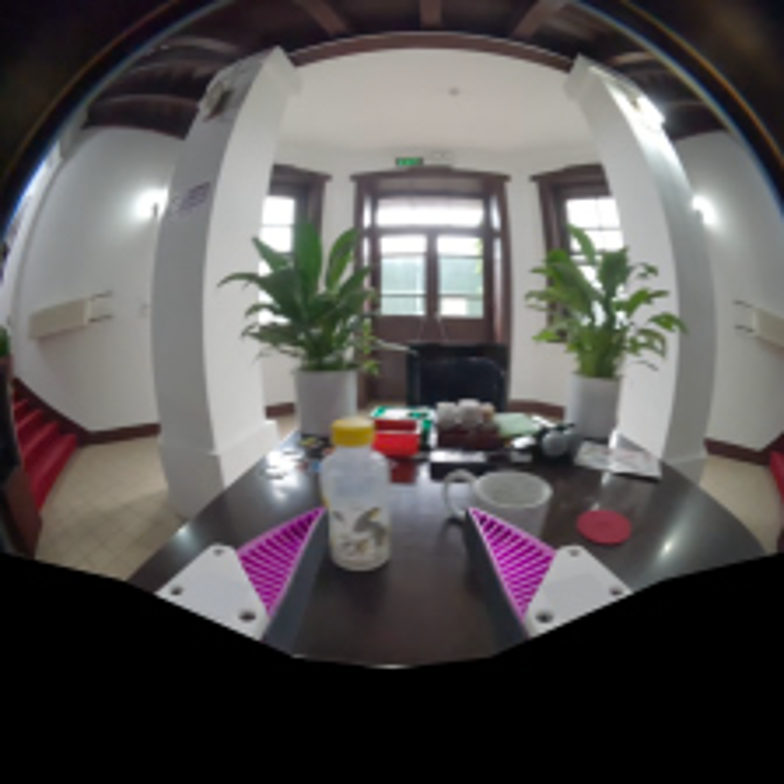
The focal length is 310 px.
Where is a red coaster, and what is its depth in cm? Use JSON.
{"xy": [603, 526], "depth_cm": 31.8}
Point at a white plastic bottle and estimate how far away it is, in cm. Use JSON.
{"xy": [355, 481], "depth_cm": 26.8}
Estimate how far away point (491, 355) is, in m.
1.22
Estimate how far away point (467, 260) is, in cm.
359.3
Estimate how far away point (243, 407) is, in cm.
147.3
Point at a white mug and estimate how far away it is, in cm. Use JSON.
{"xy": [509, 495], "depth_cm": 35.9}
